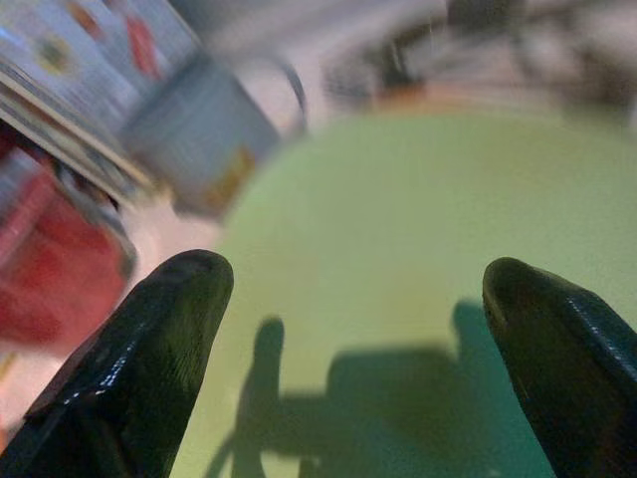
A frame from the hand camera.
The spot at pixel (254, 200) lies at roughly 21.9 cm from the camera.
For the spot at pixel (122, 452) versus the spot at pixel (120, 78), the deeper object is the spot at pixel (120, 78).
The spot at pixel (531, 64) is at a depth of 18.8 cm.
Between the spot at pixel (258, 115) and the spot at pixel (302, 413), the object deeper in the scene is the spot at pixel (258, 115).
From the lens, the spot at pixel (157, 372) is about 6.5 cm away.
